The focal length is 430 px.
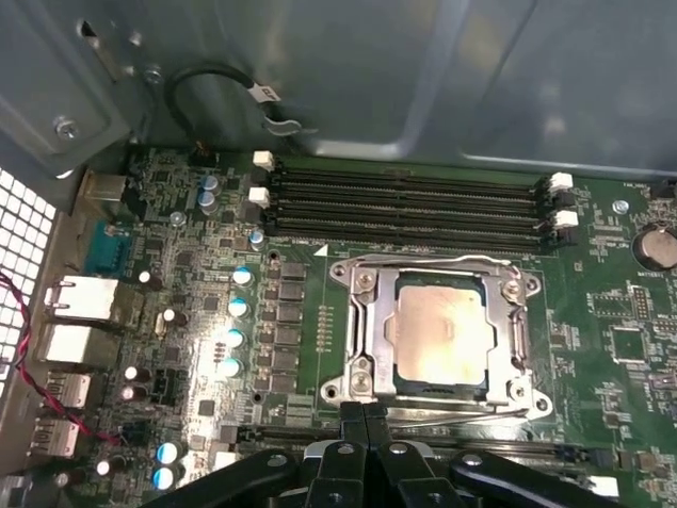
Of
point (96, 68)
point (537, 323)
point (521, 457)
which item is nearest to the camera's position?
point (96, 68)

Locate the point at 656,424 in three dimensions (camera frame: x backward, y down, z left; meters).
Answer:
(-0.187, 0.076, -0.142)

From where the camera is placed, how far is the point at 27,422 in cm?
15.7

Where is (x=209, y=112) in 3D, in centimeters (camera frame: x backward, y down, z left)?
(-19.7, -6.6, 6.0)

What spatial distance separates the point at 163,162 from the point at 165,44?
0.072 m

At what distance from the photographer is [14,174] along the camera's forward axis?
0.146m

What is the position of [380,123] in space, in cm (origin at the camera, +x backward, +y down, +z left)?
(-20.3, -6.3, -2.0)

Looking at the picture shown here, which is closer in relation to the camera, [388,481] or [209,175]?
[388,481]

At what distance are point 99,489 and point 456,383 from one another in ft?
0.508

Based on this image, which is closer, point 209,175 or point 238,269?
point 238,269

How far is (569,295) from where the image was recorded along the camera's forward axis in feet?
0.674

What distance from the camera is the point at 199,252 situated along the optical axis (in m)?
0.205

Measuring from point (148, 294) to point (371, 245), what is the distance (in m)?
0.108

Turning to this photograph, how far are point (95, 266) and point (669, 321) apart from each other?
10.70 inches

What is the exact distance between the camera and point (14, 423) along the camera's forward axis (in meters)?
0.150

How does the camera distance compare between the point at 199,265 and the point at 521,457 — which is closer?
the point at 521,457

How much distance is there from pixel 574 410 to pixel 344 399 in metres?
0.103

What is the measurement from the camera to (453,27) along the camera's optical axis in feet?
0.487

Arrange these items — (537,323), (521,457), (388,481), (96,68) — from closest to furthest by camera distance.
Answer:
(388,481) < (96,68) < (521,457) < (537,323)

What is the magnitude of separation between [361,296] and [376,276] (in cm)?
1.2

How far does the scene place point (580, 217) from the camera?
0.721 ft

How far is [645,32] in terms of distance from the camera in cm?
14.4

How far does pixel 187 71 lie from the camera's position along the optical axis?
16.9 cm
